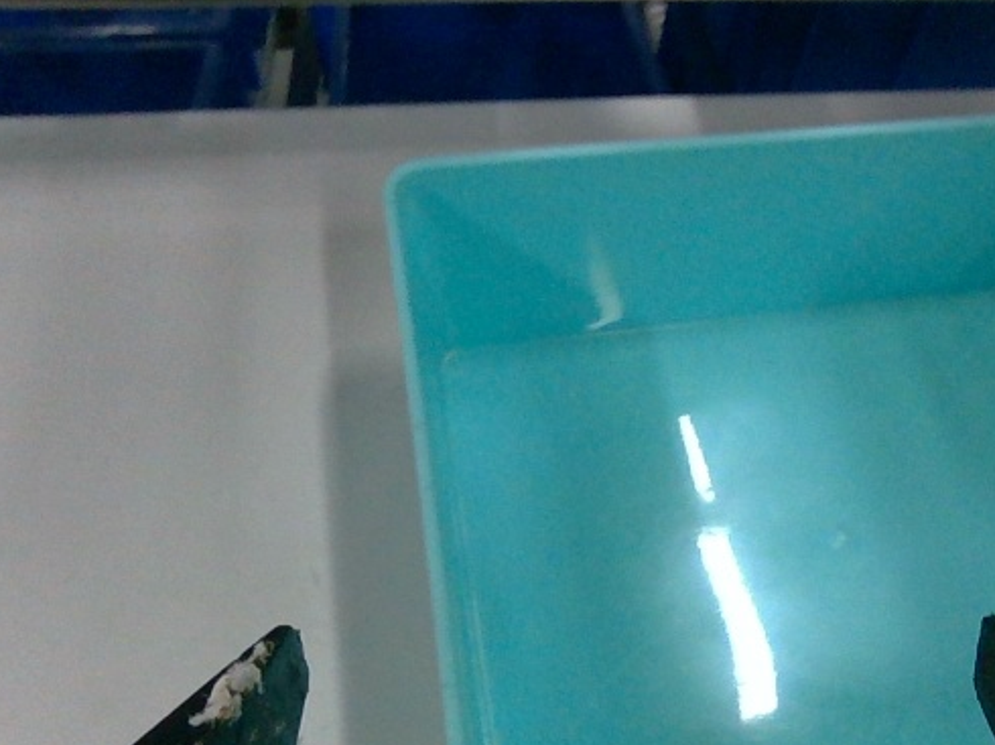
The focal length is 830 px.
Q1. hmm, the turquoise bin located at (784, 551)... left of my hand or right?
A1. right

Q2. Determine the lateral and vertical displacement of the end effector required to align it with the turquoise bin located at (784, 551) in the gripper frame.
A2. right 2.9 inches, down 4.9 inches

